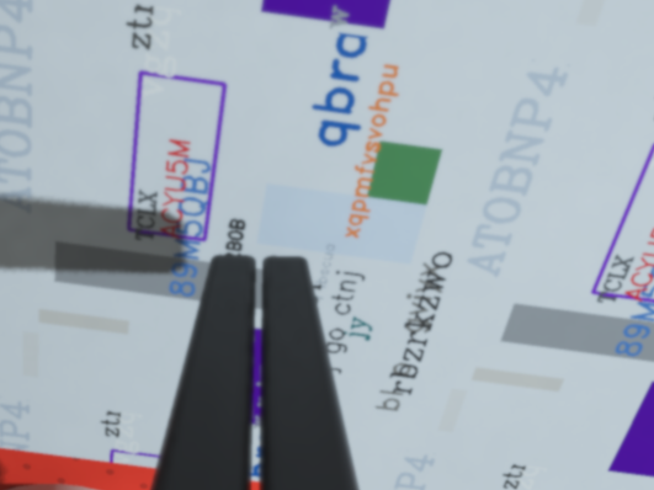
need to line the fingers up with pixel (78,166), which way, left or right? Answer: left
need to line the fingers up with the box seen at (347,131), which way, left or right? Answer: right
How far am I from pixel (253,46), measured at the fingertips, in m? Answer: 0.035 metres
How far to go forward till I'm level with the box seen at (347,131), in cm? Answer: 0.9 centimetres
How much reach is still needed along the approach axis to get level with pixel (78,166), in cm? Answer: 0.9 centimetres
